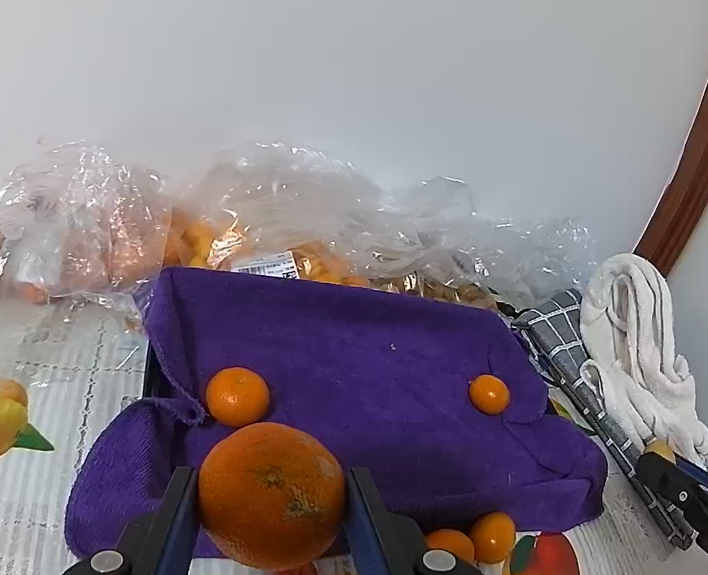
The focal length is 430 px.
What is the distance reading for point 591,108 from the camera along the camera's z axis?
1.566 feet

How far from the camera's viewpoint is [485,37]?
39.9cm

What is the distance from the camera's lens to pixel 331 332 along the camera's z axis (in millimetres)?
372

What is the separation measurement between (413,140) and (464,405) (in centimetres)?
27.8

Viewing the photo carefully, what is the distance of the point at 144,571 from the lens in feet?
0.184

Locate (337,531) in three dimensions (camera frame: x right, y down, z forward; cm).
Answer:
(-0.2, 6.2, 9.9)

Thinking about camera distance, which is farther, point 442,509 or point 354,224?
point 354,224

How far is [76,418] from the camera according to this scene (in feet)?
0.728

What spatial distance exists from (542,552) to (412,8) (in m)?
0.481

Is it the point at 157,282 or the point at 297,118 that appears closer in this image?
the point at 157,282

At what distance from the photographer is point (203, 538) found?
0.179m

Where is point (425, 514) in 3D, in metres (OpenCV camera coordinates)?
(0.045, 0.125, 0.219)

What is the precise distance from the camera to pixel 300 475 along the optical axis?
0.098 meters

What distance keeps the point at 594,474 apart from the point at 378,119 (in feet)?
1.248

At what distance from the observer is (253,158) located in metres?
0.380

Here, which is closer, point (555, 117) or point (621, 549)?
point (621, 549)

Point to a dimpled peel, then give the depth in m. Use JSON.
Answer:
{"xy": [271, 494], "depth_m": 0.094}

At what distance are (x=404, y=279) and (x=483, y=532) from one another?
0.262 meters
